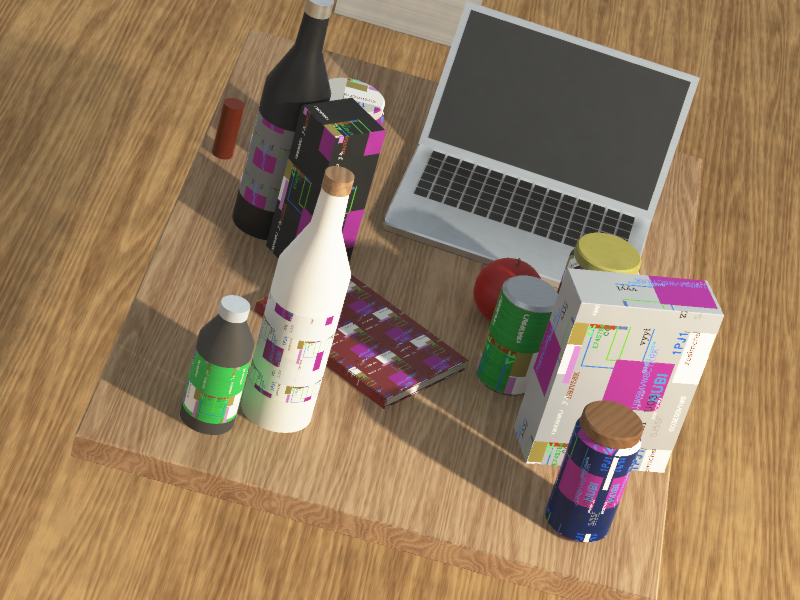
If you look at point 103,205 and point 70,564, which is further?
point 103,205

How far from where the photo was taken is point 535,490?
109.54 inches

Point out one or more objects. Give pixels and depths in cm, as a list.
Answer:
- box [318,150]: 291.9 cm
- can [516,334]: 286.0 cm

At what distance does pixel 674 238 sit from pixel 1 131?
62.89 inches

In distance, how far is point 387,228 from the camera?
311.9 cm

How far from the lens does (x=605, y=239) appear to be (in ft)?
9.669

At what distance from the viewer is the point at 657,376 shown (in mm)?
2777

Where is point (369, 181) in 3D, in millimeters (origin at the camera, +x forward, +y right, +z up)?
(2964, -34, 133)

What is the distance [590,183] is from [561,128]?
77mm

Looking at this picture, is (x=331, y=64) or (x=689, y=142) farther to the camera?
(x=689, y=142)

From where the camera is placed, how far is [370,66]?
343.7cm

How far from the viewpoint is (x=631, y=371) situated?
2.766 meters

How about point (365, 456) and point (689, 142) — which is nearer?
point (365, 456)

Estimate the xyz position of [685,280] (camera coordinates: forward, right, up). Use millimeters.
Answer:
(2781, 301, 21)

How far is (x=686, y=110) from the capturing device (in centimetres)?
326.7

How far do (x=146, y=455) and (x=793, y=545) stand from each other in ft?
5.421

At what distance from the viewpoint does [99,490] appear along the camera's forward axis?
12.393 ft

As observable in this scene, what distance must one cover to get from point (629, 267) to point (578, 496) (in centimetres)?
33.0
